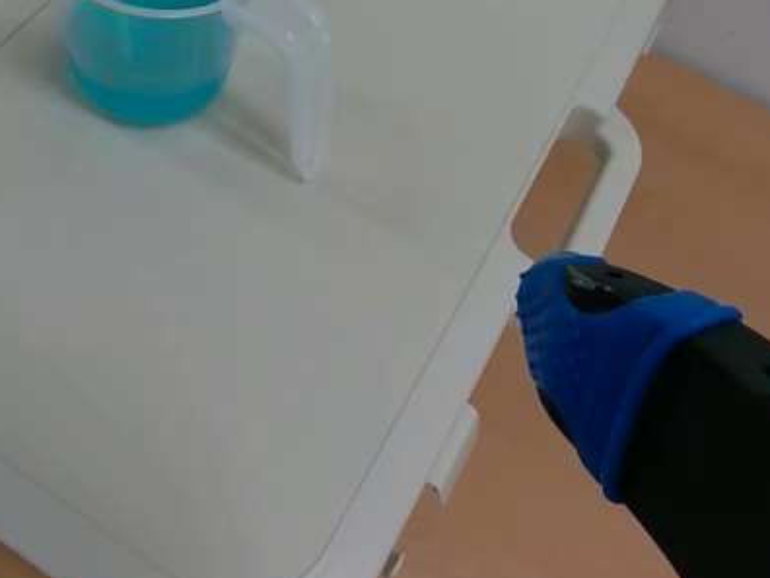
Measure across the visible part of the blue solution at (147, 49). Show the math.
Real size ≈ 7.4 cm
Endpoints: (65, 49), (232, 49)
Size in the image = 232 - 65 = 167 px
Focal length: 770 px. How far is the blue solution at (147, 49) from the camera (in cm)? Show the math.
Distance = focal length * real size / size in the image = 770 * 7.4 / 167 = 34.1 cm
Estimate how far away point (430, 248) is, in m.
0.342
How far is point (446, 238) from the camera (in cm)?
34.5
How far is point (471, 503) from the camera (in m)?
0.498
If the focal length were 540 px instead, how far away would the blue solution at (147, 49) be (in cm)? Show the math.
Distance = focal length * real size / size in the image = 540 * 7.4 / 167 = 23.9 cm
